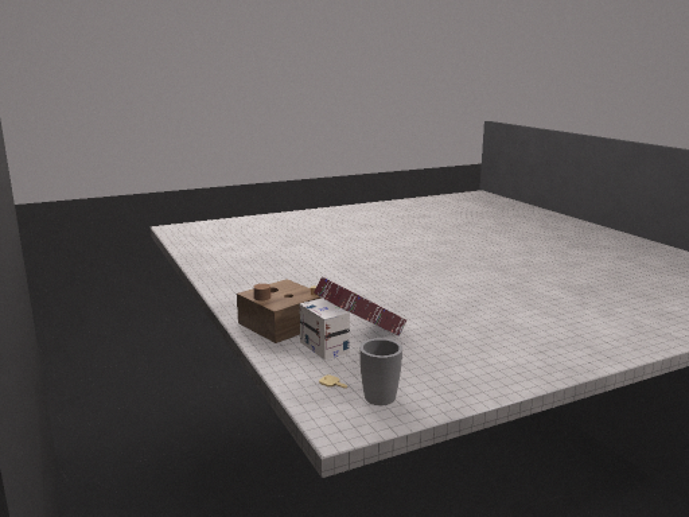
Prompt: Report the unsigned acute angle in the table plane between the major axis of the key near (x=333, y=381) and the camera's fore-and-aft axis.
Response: 54°

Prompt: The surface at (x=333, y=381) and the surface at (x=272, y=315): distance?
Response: 0.18 m

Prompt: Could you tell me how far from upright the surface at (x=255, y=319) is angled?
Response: 0°

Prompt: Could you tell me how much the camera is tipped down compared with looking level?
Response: 18°

